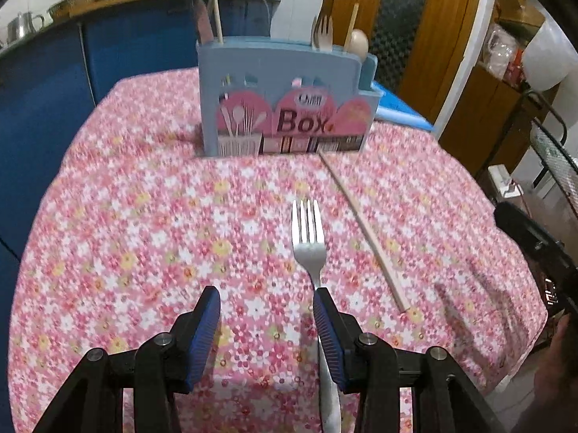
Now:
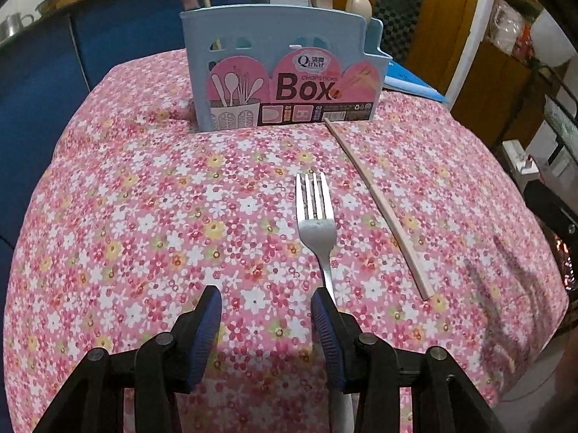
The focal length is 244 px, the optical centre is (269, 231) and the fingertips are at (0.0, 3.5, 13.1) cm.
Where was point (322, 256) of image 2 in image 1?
[313, 273]
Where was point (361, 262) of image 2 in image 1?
[346, 279]
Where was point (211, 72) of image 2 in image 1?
[220, 105]
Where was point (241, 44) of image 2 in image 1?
[249, 80]
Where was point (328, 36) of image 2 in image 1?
[326, 76]
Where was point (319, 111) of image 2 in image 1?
[314, 142]
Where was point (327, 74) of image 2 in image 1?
[323, 110]
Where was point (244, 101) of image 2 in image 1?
[248, 132]
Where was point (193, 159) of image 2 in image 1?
[201, 183]
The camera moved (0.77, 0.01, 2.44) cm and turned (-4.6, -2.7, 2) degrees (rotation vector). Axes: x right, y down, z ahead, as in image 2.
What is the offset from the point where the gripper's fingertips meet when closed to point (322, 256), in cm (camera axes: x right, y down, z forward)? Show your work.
In image 1: (313, 273)
Lens distortion: small
Corrected for the turn = (313, 273) rotated by (4.6, 2.7, -2) degrees = (326, 252)
Disparity in x = 326 - 322 = 4 px, too small to triangulate
Depth by eye ≈ 13.8 cm
Right of the camera = (x - centre x) * depth / focal length = (322 - 269) * 13.8 / 244 = 3.0 cm
Down from the camera = (y - centre y) * depth / focal length = (256 - 231) * 13.8 / 244 = 1.4 cm
From the fingertips = (right, down, depth) - fingertips = (3.0, 1.4, 13.8) - (0.0, 3.5, 13.1) = (3.0, -2.1, 0.7) cm
Would the fingertips close on that exact spot? maybe
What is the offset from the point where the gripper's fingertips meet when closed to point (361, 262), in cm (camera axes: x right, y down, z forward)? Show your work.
In image 1: (346, 279)
Lens distortion: small
Corrected for the turn = (346, 279) rotated by (4.6, 2.7, -2) degrees = (359, 257)
Disparity in y = 257 - 262 = -5 px, too small to triangulate
Depth by eye ≈ 13.7 cm
Right of the camera ≈ 5.4 cm
Down from the camera ≈ 1.8 cm
From the fingertips = (right, down, depth) - fingertips = (5.4, 1.8, 13.7) - (0.0, 3.5, 13.1) = (5.4, -1.7, 0.6) cm
Would the fingertips close on that exact spot? no
